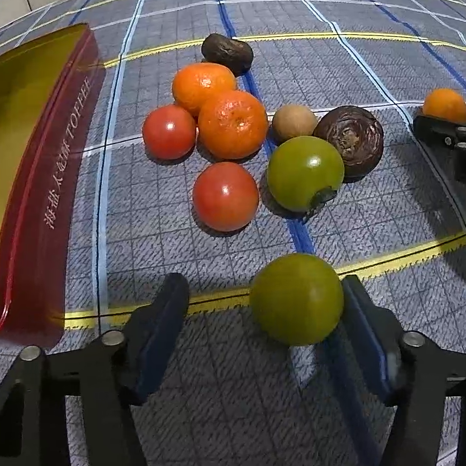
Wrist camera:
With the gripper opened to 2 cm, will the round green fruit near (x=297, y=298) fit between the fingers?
Nope.
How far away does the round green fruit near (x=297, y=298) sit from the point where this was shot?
9.7 cm.
